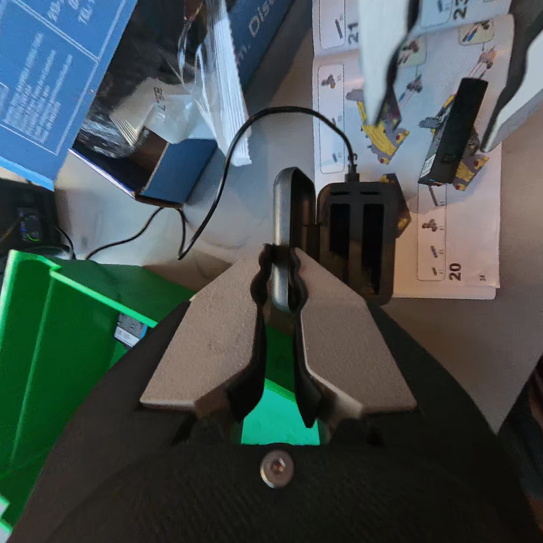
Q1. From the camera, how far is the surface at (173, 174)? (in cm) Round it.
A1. 22

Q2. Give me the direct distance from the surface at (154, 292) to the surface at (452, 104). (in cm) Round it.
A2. 23

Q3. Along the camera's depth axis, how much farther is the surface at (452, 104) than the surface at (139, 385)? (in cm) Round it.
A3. 9

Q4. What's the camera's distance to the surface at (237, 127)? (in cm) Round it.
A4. 15

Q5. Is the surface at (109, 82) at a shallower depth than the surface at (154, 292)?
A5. yes

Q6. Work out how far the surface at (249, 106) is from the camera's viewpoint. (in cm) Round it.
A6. 24

